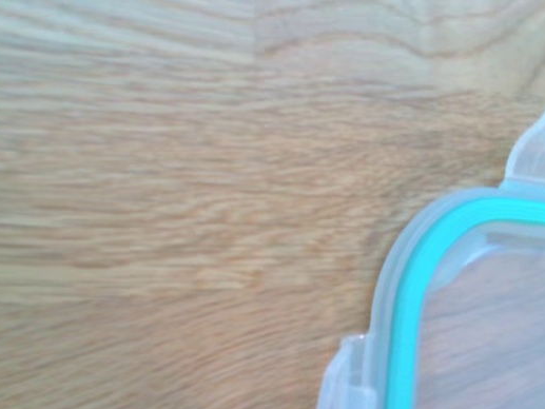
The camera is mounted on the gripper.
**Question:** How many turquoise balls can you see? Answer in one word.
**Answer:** Zero

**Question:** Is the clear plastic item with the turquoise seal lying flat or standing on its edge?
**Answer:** It is lying flat.

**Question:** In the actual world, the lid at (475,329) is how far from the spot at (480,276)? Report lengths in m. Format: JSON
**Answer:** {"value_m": 0.015}

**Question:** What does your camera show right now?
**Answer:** A blurry view of a wood-grain surface with the corner of a clear plastic lid or container with a turquoise seal at the lower right.

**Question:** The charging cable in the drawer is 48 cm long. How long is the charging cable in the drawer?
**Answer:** The charging cable in the drawer is 48 cm long.

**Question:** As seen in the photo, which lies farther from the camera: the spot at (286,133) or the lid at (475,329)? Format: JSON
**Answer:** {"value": "lid at (475,329)"}

